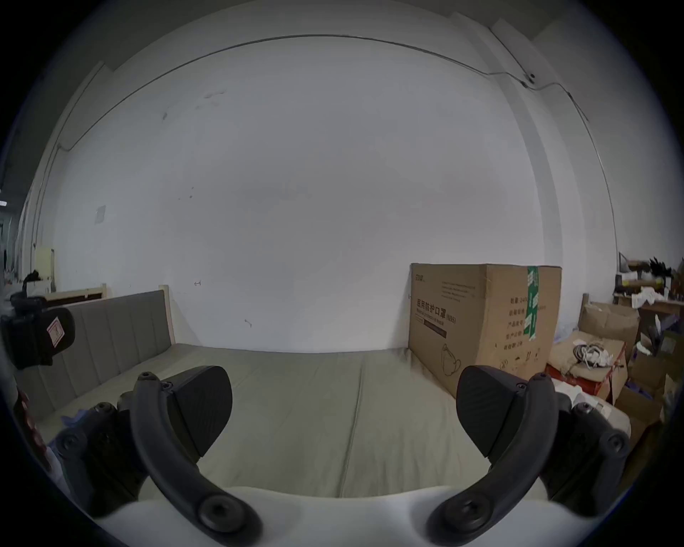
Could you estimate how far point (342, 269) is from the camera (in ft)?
3.529

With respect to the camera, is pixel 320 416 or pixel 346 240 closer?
pixel 320 416

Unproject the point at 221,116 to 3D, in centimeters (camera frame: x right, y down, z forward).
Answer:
(-84.2, -109.6, 96.5)

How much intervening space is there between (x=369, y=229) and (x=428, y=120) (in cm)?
91.9

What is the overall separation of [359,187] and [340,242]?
0.331 metres

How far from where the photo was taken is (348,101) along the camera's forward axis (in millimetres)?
1027

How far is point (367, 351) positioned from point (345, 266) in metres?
0.493

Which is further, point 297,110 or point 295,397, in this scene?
point 297,110

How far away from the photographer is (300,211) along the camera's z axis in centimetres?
104.5

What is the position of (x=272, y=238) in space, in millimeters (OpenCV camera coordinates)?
(-374, -192, 1039)

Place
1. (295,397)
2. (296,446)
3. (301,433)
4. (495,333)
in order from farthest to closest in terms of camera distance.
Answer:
1. (295,397)
2. (495,333)
3. (301,433)
4. (296,446)

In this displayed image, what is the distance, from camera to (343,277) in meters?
1.078

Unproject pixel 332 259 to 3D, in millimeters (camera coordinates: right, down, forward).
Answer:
(-51, -78, 1069)

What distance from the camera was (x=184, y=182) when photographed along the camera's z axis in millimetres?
972

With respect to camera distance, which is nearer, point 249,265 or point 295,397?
point 295,397

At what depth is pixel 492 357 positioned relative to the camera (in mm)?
516

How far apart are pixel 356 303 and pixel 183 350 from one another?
1.071 metres

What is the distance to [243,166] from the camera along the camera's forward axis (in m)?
1.004

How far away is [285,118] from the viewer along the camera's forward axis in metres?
1.006

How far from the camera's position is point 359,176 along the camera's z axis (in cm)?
105.8

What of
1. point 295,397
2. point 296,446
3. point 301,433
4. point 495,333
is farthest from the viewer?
point 295,397

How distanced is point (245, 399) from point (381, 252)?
3.099 feet

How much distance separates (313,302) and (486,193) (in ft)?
4.409
